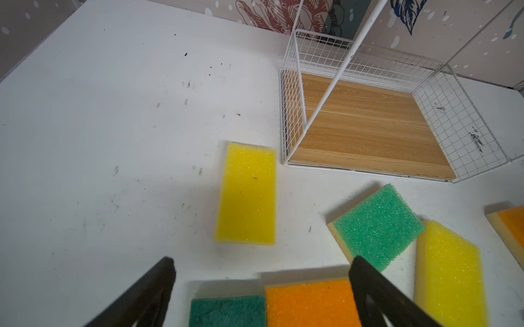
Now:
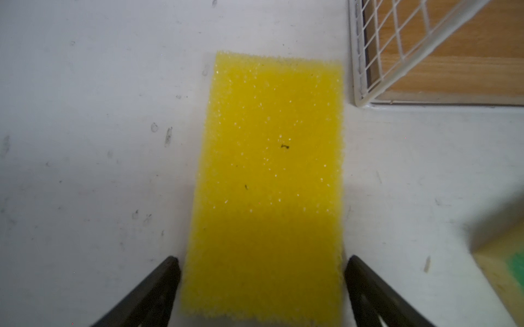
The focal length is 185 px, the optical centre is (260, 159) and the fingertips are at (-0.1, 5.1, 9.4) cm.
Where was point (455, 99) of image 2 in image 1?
[317, 164]
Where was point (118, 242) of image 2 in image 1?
[174, 217]
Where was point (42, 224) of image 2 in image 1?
[133, 208]
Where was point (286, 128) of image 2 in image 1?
[255, 171]
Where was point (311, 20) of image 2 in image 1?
[265, 129]
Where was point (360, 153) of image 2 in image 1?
[284, 183]
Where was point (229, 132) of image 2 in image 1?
[234, 172]
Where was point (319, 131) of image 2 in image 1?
[265, 171]
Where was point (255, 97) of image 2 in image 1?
[243, 160]
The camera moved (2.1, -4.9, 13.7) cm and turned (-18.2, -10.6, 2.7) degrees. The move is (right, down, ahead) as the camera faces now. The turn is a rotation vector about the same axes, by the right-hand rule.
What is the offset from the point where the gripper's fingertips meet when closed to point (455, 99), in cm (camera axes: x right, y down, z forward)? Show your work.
In image 1: (317, 164)
Lens distortion: small
With the camera's turn undone = (317, 164) rotated by (18.2, 10.6, -2.7) degrees = (360, 97)
Parallax in x = 360 - 455 = -95 px
Pixels from centre = 360 - 260 = 100 px
Depth = (focal length * move right - pixels from centre * move ahead) / parallax = (185 * 2.1 - 100 * 13.7) / (-95) = (388.5 - 1370) / (-95) = -981.5 / (-95) = 10.3 cm
Right of the camera ≈ 10.9 cm
Down from the camera ≈ -3.1 cm
From the fingertips = (right, down, depth) - fingertips = (10.9, -3.1, 10.3) - (-0.1, 5.1, 9.4) = (11.0, -8.2, 0.9) cm
Between the fingers? no
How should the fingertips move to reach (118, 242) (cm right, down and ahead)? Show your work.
In image 1: (174, 217)
Lens distortion: small
With the camera's turn undone = (174, 217) rotated by (18.2, 10.6, -2.7) degrees = (217, 157)
Parallax in x = 217 - 118 = 99 px
Pixels from centre = 217 - 260 = -43 px
Depth = (focal length * move right - pixels from centre * move ahead) / parallax = (185 * 2.1 - (-43) * 13.7) / 99 = (388.5 - (-589.1)) / 99 = 977.6 / 99 = 9.9 cm
Right of the camera ≈ -7.6 cm
Down from the camera ≈ 4.2 cm
From the fingertips = (right, down, depth) - fingertips = (-7.6, 4.2, 9.9) - (-0.1, 5.1, 9.4) = (-7.5, -0.9, 0.5) cm
Between the fingers? no
